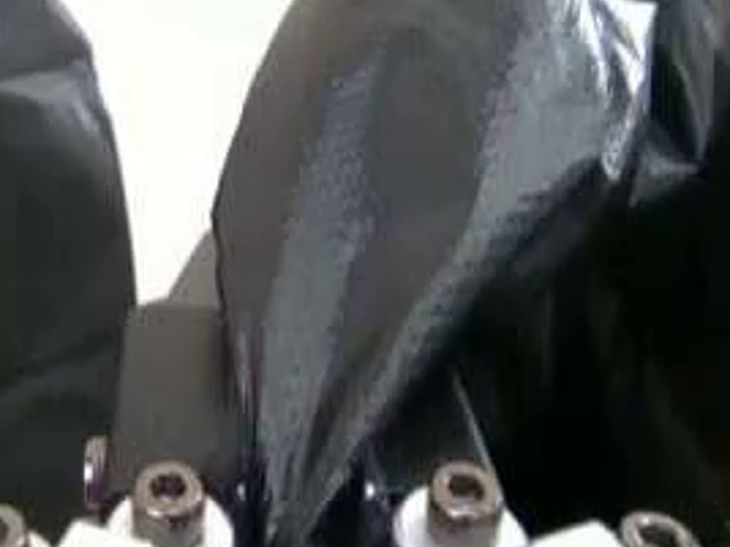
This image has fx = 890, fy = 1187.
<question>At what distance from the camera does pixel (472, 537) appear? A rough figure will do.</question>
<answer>~0.09 metres.</answer>
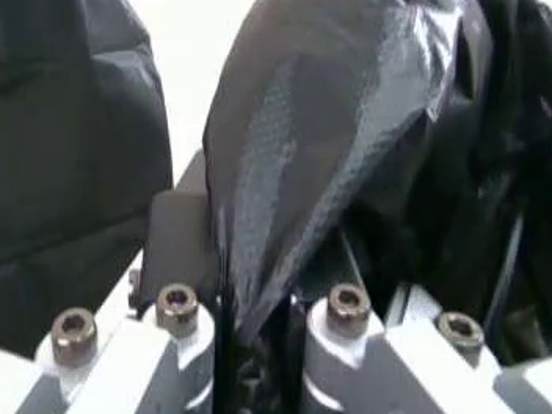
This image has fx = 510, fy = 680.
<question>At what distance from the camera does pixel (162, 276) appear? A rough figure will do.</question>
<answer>~0.10 metres.</answer>
